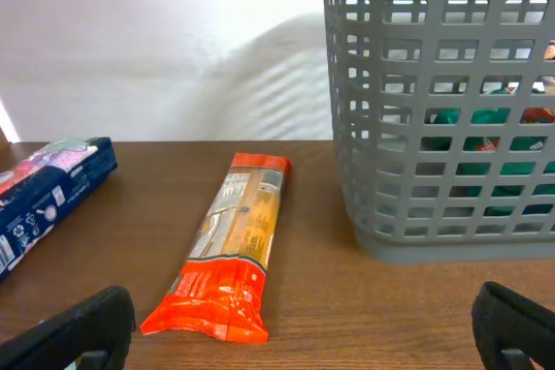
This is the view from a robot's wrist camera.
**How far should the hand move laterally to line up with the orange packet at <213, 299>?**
left: 7.7 cm

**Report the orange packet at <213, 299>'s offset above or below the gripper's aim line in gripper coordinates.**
down: 12.5 cm

